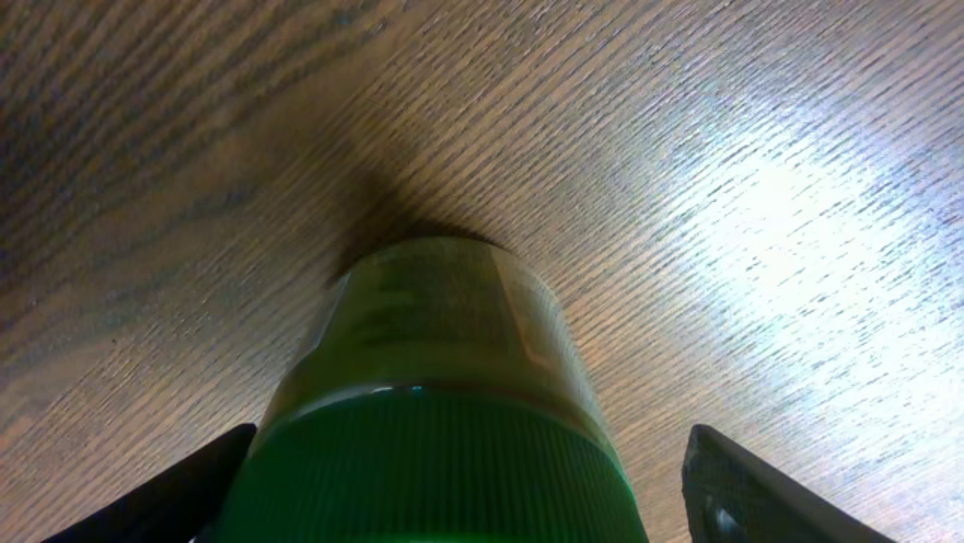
**Question:** How big a vertical shift, in the gripper's frame, aims the gripper at the can (inches)? No need to be exact.
**Answer:** 1 in up.

